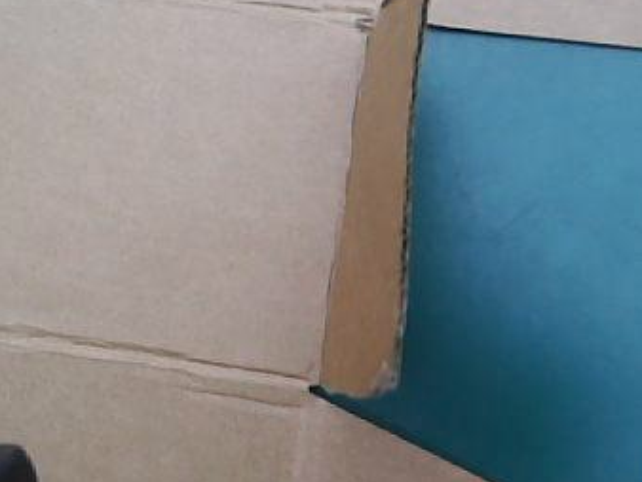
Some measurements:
| camera depth of pixel (511, 173) | 9.6 inches |
| Euclidean distance pixel (639, 50) to pixel (511, 173) | 1.8 inches |
| estimated depth of pixel (622, 302) | 9.4 inches |
| pixel (266, 221) → pixel (625, 215) length | 3.7 inches |
| Distance (pixel (339, 357), pixel (622, 302)) | 2.9 inches |
| pixel (339, 357) distance to camera | 8.8 inches |
